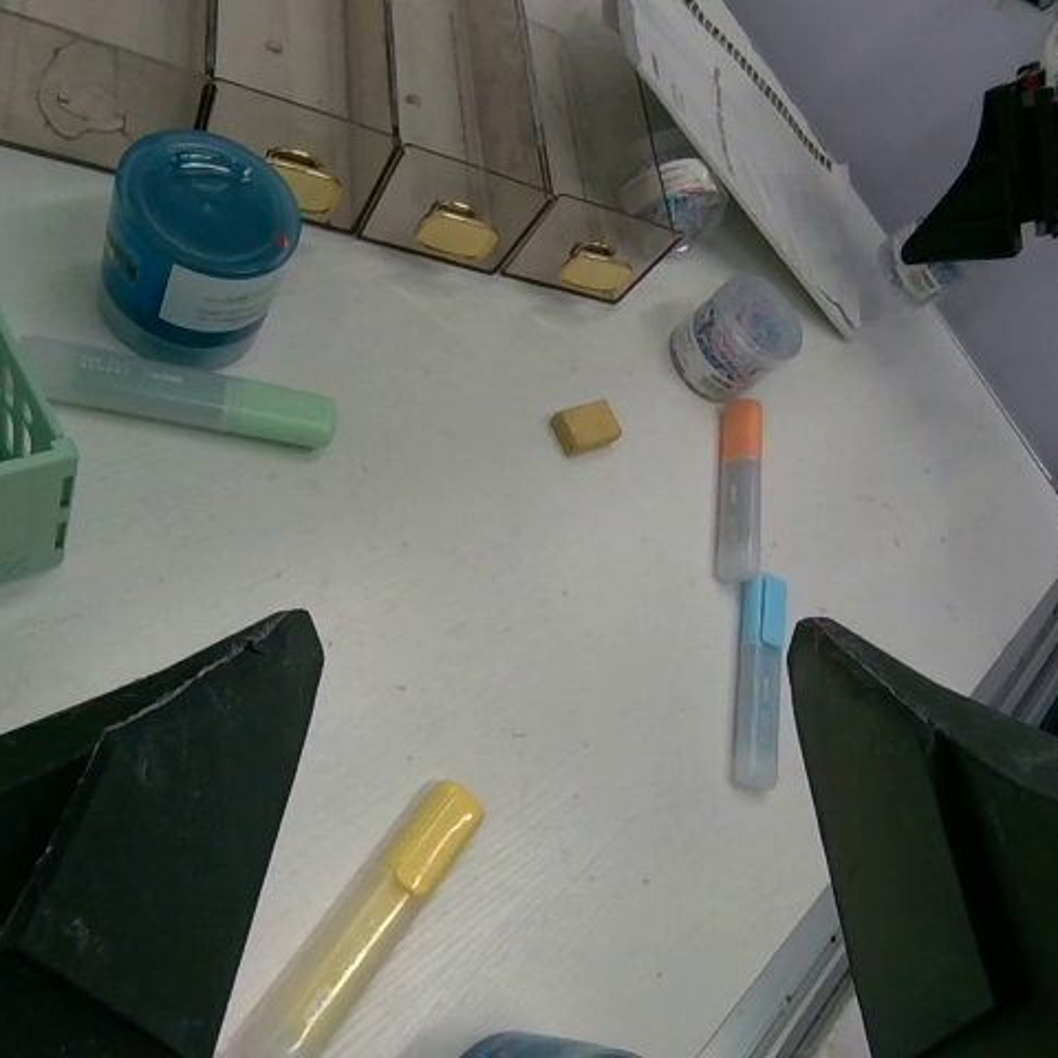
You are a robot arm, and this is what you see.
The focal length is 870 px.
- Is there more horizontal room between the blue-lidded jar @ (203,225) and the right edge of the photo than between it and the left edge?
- Yes
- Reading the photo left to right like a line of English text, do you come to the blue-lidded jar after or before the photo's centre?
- Before
